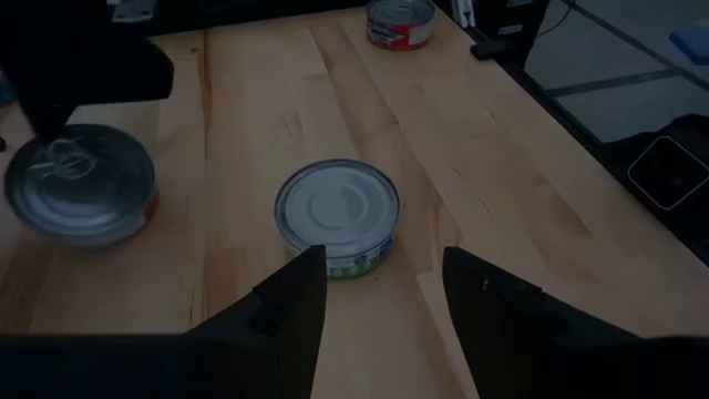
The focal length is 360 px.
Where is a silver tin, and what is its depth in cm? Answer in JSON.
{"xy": [338, 197], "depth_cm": 25.3}
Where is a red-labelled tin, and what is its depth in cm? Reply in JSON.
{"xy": [400, 18], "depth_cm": 43.0}
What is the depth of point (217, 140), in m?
0.343
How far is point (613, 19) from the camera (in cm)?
236.7
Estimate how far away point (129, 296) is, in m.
0.242
